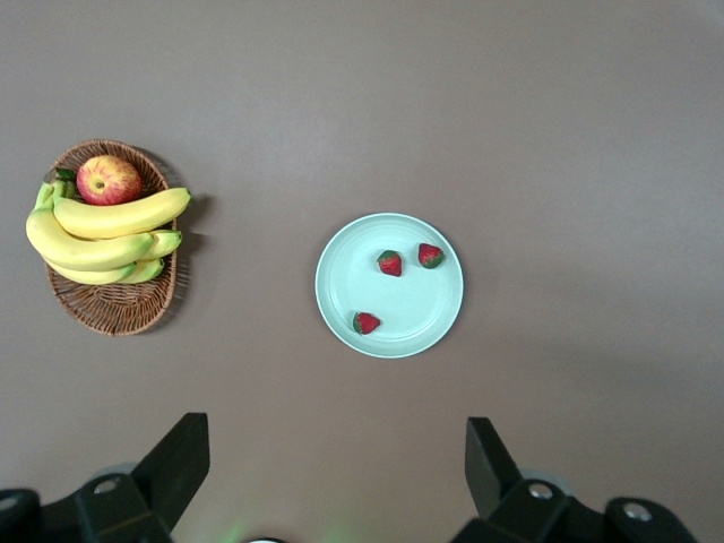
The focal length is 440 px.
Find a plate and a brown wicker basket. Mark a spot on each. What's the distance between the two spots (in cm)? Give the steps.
Plate: pixel (417, 307), depth ≈ 60.9 cm
Brown wicker basket: pixel (114, 311), depth ≈ 66.2 cm
Gap in the image plane ≈ 45.4 cm
Depth gap = 66.2 - 60.9 = 5.3 cm
Total distance = √(gap in the image plane² + depth gap²) = √(45.4² + 5.3²) = 45.7 cm
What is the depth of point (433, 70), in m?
0.561
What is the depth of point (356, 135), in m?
0.587
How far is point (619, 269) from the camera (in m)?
0.571
